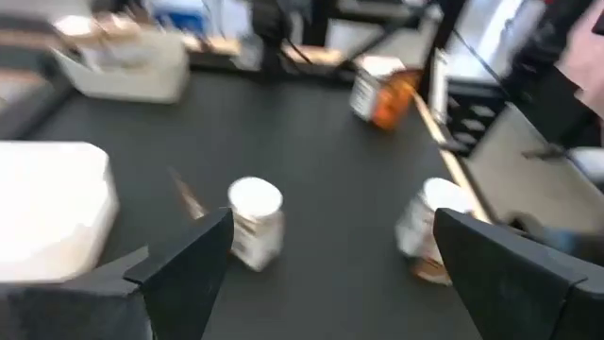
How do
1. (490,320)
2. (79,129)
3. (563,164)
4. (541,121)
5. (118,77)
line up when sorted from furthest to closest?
(541,121)
(563,164)
(118,77)
(79,129)
(490,320)

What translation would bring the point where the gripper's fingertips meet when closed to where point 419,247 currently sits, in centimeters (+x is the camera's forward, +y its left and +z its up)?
(26.2, -13.0, -7.2)

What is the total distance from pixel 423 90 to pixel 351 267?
506mm

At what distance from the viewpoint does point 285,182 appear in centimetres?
47.0

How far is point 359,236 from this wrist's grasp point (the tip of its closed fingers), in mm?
321

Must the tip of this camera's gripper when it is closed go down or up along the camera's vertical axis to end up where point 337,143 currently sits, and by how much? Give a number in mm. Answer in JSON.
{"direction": "up", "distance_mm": 73}

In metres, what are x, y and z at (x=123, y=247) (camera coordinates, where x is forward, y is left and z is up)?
(0.361, 0.216, -0.089)

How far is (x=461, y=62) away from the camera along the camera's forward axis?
10.268 feet

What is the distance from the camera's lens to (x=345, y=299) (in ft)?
1.150

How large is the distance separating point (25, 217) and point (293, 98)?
46.9cm

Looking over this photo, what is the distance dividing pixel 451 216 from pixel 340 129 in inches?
19.70

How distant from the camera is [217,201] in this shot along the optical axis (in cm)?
42.7

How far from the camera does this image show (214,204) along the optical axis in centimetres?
42.4

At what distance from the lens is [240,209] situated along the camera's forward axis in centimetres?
29.3

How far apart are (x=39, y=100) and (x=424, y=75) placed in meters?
0.748

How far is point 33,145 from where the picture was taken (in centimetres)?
34.3

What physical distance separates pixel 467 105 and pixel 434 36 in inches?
8.07

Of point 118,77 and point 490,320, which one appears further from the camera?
point 118,77

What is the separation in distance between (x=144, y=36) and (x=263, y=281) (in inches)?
20.52

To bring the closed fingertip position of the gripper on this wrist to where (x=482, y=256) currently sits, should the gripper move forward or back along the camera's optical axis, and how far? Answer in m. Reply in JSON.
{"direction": "back", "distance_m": 0.028}

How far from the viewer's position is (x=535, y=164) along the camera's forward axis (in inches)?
84.55

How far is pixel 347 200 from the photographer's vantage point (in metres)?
0.460

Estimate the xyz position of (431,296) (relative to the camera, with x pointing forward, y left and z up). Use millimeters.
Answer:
(367, -154, -149)

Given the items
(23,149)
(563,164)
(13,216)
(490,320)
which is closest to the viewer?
(490,320)

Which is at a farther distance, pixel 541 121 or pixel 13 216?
pixel 541 121

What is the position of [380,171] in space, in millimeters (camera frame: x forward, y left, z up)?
(517, -129, 3)
